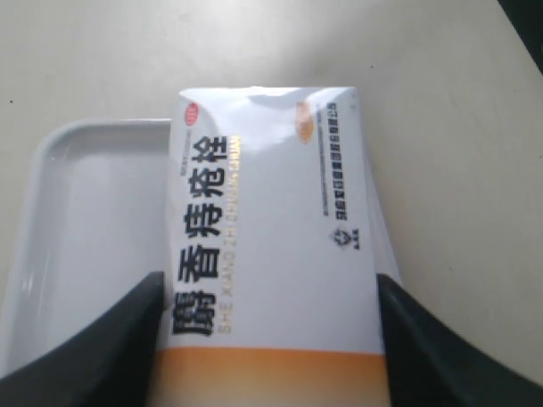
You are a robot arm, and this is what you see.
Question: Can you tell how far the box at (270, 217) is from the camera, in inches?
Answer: 4.1 in.

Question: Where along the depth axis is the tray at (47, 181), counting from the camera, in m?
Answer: 0.244 m.

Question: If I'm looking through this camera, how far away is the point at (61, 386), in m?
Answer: 0.067 m.

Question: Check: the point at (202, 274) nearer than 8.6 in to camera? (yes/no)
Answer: Yes.

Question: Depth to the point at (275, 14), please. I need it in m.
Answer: 0.341 m.

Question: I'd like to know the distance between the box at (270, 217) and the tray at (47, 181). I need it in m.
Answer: 0.188 m.

